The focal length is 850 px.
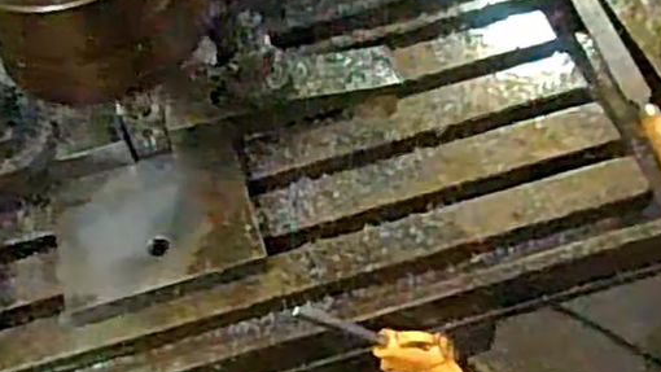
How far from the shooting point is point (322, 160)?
23.49 inches

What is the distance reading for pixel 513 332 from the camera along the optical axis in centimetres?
131.0

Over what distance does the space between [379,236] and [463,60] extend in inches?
6.43

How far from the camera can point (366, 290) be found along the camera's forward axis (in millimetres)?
550

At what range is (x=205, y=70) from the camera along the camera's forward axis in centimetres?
57.1

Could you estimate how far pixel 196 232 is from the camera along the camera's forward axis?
1.787 ft

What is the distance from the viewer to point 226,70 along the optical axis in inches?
22.57

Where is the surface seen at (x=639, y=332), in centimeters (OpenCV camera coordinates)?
(52.4, 24.9, 145.7)

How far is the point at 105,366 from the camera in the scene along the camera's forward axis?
52.4 centimetres

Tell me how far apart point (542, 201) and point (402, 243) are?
0.10 metres

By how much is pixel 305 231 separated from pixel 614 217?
0.668 feet

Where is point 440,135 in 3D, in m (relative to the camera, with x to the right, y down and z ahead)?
(0.078, -0.036, 0.608)

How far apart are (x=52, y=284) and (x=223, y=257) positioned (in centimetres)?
12.0

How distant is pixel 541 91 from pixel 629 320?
3.167 feet

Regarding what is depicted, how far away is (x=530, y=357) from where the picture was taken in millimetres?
1300

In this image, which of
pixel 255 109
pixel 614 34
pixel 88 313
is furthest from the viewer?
pixel 614 34

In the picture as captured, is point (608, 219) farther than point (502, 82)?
No

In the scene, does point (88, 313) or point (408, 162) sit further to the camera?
point (408, 162)

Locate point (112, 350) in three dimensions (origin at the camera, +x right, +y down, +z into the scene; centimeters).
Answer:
(-13.6, 10.3, 52.5)

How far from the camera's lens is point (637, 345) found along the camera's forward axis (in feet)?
4.80

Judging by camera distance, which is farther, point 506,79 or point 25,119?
point 506,79

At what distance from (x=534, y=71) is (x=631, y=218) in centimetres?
13.2

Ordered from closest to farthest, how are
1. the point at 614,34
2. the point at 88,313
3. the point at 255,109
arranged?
the point at 88,313 → the point at 255,109 → the point at 614,34
